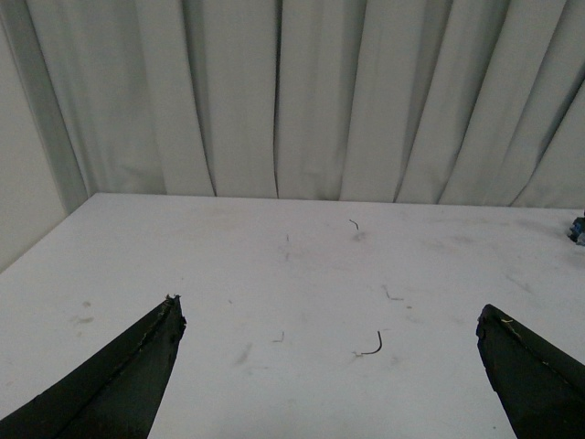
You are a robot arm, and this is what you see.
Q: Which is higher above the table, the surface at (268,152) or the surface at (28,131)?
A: The surface at (28,131)
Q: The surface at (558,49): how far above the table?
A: Approximately 28.7 cm
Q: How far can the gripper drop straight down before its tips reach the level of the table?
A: Approximately 26.0 cm
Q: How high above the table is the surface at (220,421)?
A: Approximately 0.0 cm
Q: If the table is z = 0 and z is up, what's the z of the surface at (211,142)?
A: Approximately 11.7 cm
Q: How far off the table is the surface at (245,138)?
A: Approximately 13.0 cm
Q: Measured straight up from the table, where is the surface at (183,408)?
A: Approximately 0.0 cm
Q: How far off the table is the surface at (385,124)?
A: Approximately 16.4 cm
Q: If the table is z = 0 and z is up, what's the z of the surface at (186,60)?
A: Approximately 25.6 cm
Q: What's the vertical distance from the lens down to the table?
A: Approximately 33.1 cm
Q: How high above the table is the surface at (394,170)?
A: Approximately 7.7 cm
